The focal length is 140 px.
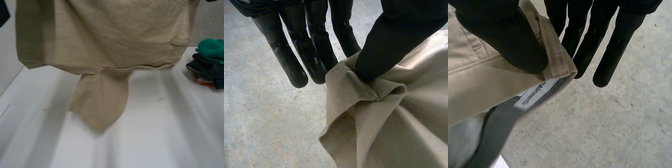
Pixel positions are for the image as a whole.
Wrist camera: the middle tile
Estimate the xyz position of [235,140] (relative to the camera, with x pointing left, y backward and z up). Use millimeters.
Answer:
(466, -628, -256)

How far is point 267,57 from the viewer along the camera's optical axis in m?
0.816

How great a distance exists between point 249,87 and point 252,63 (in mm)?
145

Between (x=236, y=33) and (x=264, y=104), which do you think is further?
(x=236, y=33)

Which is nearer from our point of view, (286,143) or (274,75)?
(286,143)

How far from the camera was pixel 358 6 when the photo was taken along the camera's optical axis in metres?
1.030

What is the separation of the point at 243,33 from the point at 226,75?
0.307 m

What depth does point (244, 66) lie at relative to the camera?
776 mm

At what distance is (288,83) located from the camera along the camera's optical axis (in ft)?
2.503

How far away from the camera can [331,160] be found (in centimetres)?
63.1

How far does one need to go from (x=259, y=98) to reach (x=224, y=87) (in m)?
0.201

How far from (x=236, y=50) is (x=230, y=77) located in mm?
178

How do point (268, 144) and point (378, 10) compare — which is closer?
point (268, 144)

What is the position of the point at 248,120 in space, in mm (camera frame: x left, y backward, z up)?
(430, -669, -172)

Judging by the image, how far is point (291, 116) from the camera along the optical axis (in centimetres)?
69.7

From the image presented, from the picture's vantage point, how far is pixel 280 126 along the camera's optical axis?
67.2 centimetres

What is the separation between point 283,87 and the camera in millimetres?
754

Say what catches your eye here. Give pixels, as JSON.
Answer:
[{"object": "beige cloth", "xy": [392, 129]}]
